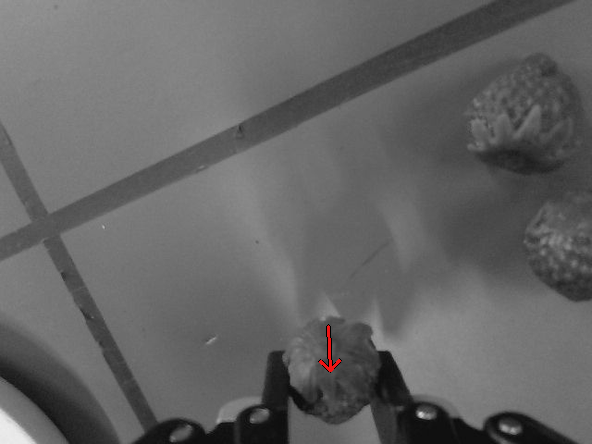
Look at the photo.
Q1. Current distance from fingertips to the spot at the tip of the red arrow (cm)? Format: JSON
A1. {"answer_cm": 3.5}

